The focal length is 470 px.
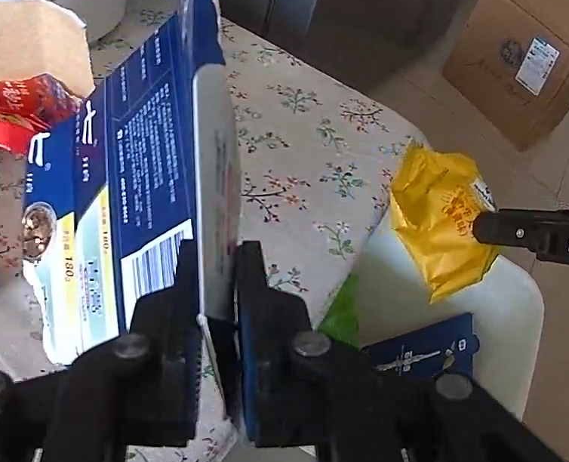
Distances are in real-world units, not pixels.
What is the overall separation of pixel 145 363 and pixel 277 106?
1.278ft

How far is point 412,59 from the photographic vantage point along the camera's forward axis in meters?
1.179

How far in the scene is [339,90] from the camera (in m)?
0.477

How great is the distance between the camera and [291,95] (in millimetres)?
456

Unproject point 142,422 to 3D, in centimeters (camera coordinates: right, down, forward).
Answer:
(-2.2, 3.3, 7.1)

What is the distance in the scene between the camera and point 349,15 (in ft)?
2.147

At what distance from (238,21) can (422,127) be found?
0.533 metres

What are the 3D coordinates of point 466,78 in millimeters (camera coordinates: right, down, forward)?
(496, -378, 1121)

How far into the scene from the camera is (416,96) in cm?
107.7

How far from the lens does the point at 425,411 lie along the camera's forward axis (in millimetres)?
75

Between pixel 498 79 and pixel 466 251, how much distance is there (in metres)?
0.966

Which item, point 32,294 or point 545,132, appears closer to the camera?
point 32,294

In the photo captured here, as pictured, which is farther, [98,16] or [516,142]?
[516,142]

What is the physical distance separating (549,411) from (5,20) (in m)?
0.911

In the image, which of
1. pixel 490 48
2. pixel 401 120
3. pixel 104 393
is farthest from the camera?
pixel 490 48

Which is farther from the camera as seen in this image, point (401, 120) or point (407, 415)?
point (401, 120)

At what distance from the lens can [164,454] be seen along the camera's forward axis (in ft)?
0.779

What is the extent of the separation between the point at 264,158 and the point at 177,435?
335 millimetres

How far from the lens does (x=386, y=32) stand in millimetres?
834

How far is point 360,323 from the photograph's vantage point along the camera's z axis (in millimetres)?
606

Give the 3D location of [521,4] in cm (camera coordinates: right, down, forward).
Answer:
(58.9, -49.8, 90.7)

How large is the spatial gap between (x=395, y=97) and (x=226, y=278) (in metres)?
1.035

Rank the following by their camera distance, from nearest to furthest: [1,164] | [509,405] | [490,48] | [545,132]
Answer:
[1,164]
[509,405]
[490,48]
[545,132]
